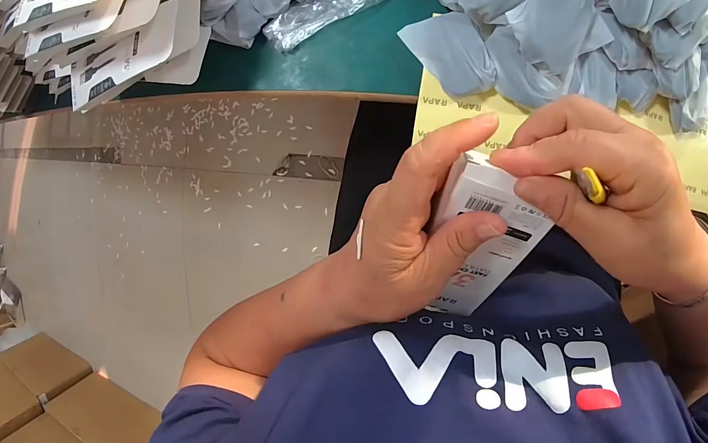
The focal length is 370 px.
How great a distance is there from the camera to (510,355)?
190 millimetres

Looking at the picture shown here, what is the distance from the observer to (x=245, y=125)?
3.710 feet

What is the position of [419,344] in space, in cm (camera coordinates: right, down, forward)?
(3.6, 7.1, 20.5)

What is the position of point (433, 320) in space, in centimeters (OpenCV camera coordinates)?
(4.9, 6.3, 22.6)

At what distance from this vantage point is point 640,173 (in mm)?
122

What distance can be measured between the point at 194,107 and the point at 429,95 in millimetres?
1158

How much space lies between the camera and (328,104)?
3.421 feet

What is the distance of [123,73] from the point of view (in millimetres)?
255

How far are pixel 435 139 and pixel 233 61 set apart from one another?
24.5 cm

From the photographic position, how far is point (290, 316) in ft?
0.85

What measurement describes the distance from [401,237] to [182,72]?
26.6cm

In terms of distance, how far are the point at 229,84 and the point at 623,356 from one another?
390 millimetres

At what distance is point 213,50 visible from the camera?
1.043 ft

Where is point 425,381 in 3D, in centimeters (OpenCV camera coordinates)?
(3.6, 8.6, 18.5)

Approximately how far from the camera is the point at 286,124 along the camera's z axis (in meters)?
1.09

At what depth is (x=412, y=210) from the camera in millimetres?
179

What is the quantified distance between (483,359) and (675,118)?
24.3 cm
